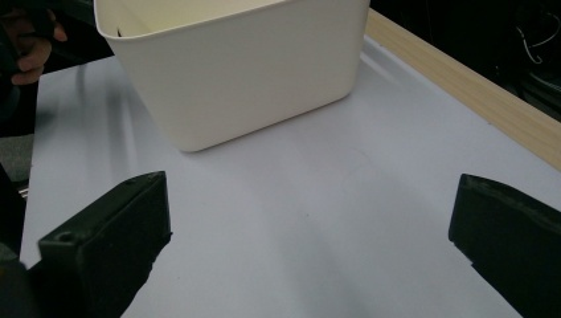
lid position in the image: No lid in this image.
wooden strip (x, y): (463, 85)
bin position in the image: (232, 65)
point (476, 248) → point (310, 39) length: 24.3 cm.
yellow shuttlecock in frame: False.
